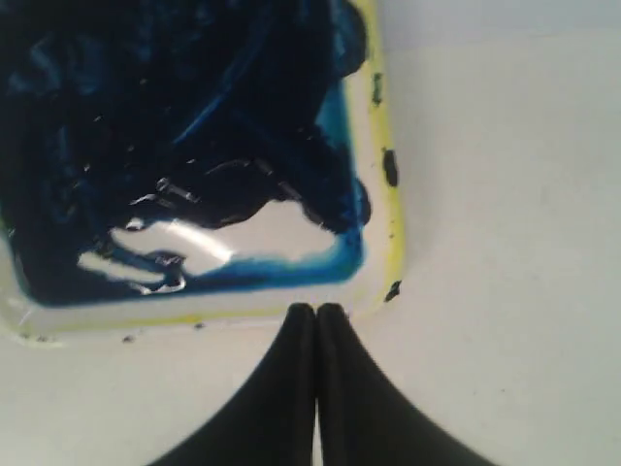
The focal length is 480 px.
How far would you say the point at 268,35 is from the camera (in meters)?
0.20

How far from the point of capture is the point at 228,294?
0.732ft

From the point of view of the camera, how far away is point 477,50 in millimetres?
196

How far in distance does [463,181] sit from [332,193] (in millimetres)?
57

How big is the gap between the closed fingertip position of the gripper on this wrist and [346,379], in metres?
0.04

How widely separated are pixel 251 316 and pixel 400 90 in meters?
0.12

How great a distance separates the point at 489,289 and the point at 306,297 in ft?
0.27

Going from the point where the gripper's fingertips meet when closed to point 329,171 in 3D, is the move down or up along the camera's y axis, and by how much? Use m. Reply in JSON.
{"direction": "up", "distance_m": 0.049}

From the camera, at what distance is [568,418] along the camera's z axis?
8.69 inches

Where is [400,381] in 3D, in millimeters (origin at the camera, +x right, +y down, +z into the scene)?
(43, 80, 226)

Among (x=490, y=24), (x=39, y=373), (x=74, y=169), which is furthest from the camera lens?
(x=39, y=373)

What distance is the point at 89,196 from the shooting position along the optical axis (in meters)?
0.22

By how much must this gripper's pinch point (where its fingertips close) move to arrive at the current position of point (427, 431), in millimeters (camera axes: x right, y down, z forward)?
(15, -1, -53)

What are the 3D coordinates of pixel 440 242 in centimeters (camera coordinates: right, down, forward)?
(5.8, 1.4, 21.2)

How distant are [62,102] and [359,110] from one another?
0.426 ft

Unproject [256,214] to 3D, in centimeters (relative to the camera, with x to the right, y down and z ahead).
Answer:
(-2.4, 0.1, 21.5)

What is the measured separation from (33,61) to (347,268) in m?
0.16

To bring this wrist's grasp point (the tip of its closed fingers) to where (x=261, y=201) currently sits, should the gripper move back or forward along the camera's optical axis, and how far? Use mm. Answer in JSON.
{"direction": "forward", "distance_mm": 95}

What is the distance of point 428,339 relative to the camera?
22.1cm

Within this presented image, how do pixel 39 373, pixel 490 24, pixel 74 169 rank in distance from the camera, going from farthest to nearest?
pixel 39 373 → pixel 74 169 → pixel 490 24

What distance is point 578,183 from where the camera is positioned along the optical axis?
0.20 m

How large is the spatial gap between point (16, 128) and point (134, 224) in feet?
0.22

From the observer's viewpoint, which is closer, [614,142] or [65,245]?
[614,142]

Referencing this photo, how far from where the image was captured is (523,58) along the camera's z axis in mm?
196

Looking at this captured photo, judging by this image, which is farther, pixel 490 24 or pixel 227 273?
pixel 227 273

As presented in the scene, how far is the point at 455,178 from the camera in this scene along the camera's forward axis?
0.679 feet
